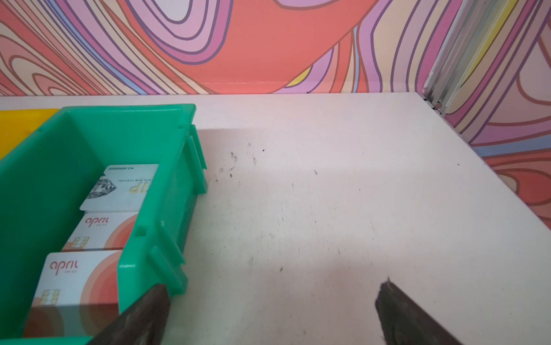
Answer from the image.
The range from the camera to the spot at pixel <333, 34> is 0.359 m.
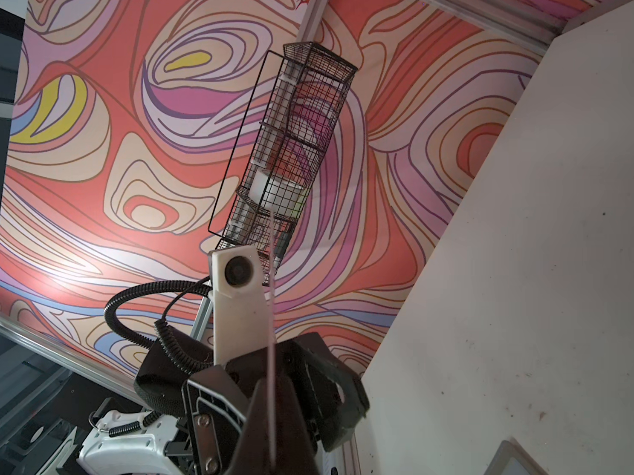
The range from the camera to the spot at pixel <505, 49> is 0.553 m.
